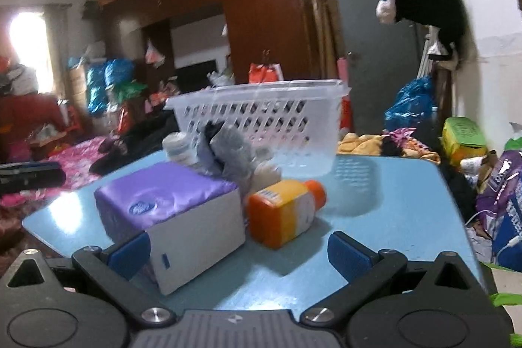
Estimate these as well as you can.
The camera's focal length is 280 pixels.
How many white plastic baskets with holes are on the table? There is one white plastic basket on the table.
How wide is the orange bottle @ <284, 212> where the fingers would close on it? Looks like 5.4 centimeters.
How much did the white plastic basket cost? I can't tell the basket's price from the photo.
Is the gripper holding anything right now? No, nothing
